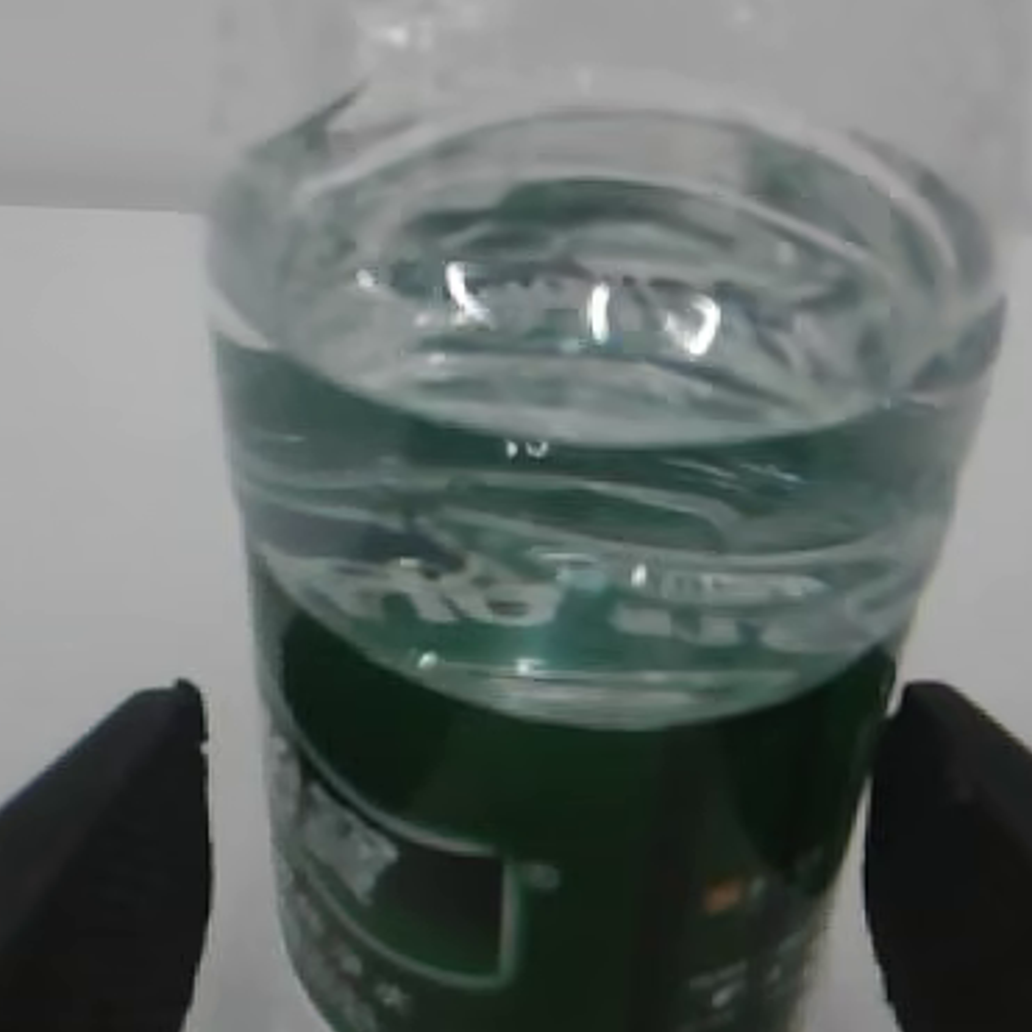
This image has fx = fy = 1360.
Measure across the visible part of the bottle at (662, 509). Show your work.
Physical size ≈ 12.8 cm
Edges: (240, 509), (952, 509)
Apparent size = 952 - 240 = 712 px
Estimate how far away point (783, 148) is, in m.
0.342
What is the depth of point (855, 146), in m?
0.343
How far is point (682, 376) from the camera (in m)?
0.282
